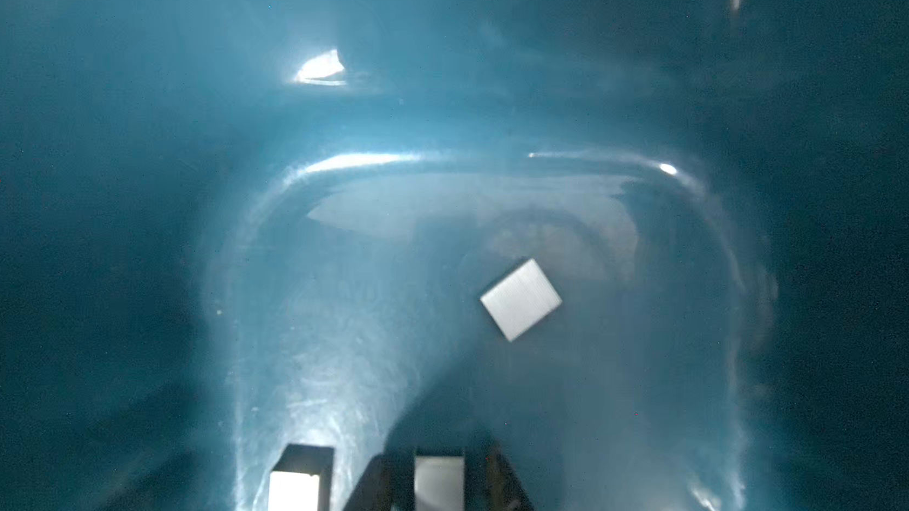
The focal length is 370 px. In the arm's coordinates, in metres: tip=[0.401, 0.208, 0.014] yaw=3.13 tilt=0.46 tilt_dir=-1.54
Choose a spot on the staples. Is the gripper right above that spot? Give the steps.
Staples: at (439, 509)
Going straight down, the gripper lands at: (435, 476)
Error right in the image ≈ 0.001 m
Error up in the image ≈ -0.007 m
Image right, in the arm's axes = (cos(yaw), sin(yaw)) = (cos(3.13), sin(3.13)) = (-1.000, 0.012)
Image up, in the arm's axes = (-sin(yaw), cos(yaw)) = (-0.012, -1.000)
Move = error right · image right + error up · image up = 0.001 · (-1.000, 0.012) + (-0.007) · (-0.012, -1.000) = (-0.001, 0.007) m
Target = tip + move = (0.401, 0.208) + (-0.001, 0.007) = (0.400, 0.215) m
Distance to move = √((-0.001)² + 0.007²) = 0.007 m
Lined up (within 0.02 m)? 0.007 < 0.02, so yes
